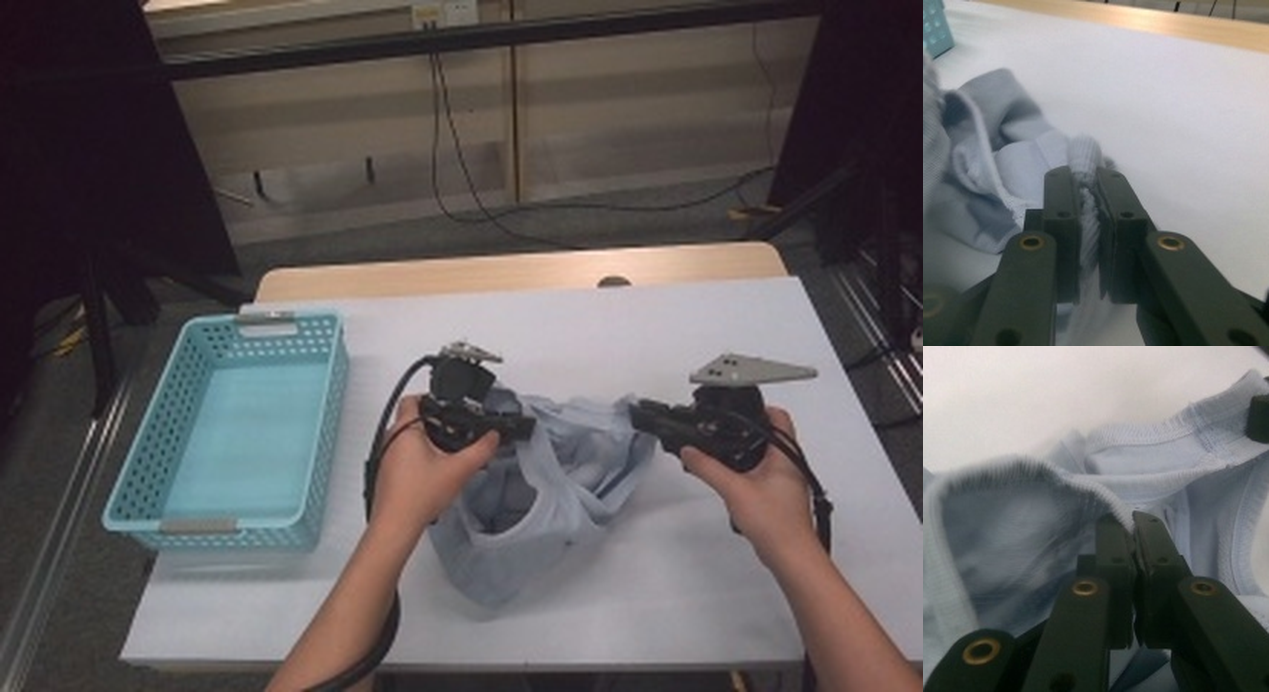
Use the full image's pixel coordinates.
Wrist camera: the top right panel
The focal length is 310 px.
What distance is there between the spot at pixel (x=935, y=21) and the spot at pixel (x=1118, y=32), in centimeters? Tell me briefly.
That's roughly 22.4 cm.
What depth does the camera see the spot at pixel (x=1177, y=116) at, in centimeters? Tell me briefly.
The spot at pixel (x=1177, y=116) sits about 27.5 cm away.
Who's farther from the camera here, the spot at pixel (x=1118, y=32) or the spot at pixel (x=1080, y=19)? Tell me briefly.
That would be the spot at pixel (x=1080, y=19).
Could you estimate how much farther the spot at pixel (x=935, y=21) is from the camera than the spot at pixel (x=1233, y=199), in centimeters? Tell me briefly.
My estimate is 14.3 cm.
